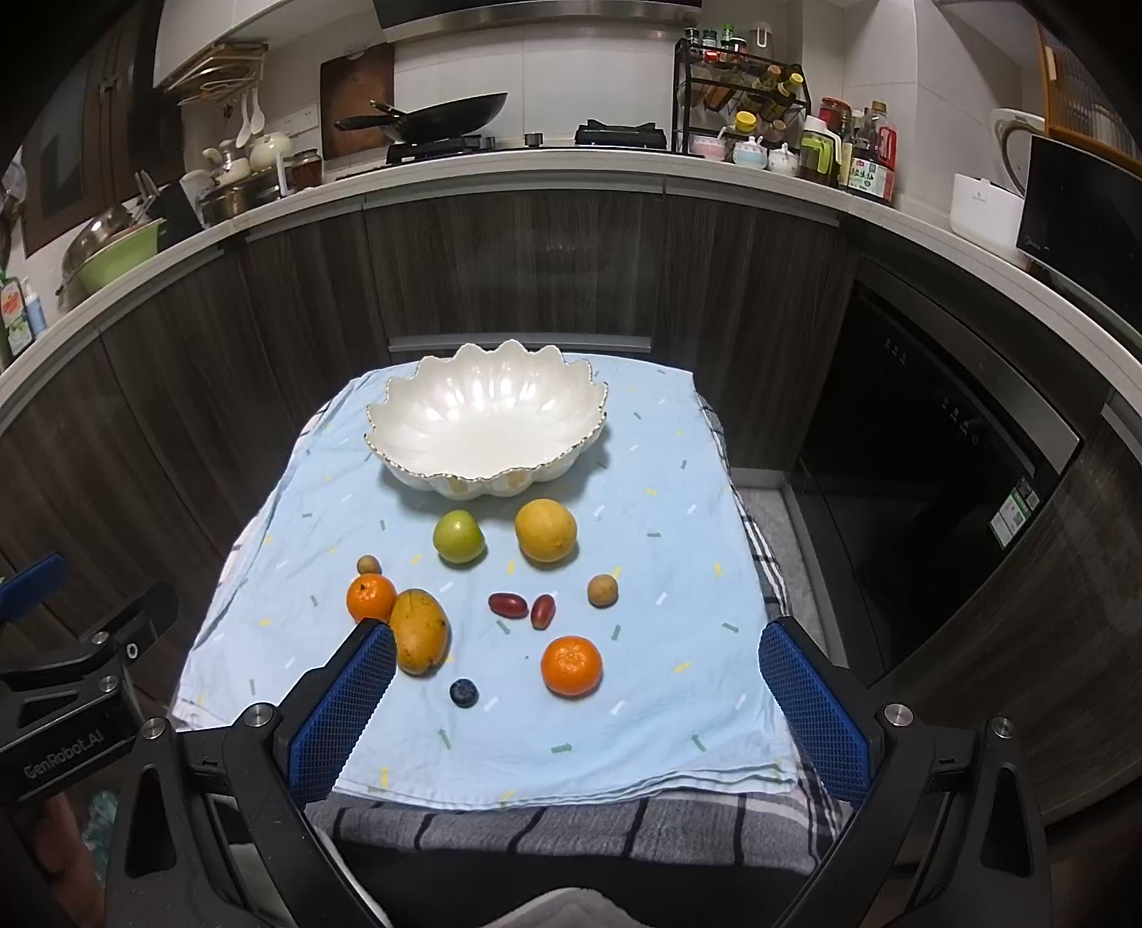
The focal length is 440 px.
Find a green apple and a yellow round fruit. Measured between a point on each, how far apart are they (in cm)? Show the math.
Green apple: at (457, 536), depth ≈ 38.2 cm
Yellow round fruit: at (544, 527), depth ≈ 37.9 cm
Difference in the image plane ≈ 7.9 cm
Depth difference = 38.2 − 37.9 = 0.3 cm
Distance = √(difference in the image plane² + depth difference²) = √(7.9² + 0.3²) = 7.9 cm
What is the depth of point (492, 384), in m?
0.590
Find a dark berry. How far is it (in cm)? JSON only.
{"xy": [462, 691], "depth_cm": 30.1}
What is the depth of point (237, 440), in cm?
83.9
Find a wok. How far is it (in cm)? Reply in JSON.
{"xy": [442, 123], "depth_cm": 71.2}
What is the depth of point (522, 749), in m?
0.280
